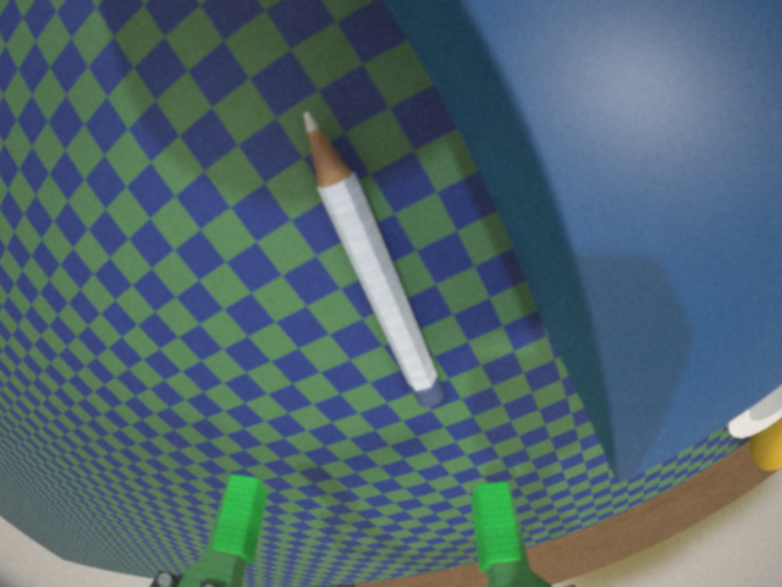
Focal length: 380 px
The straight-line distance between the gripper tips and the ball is 0.260 m.
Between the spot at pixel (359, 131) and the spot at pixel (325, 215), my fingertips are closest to the spot at pixel (325, 215).
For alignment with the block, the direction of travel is right.
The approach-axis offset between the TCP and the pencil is 0.025 m.
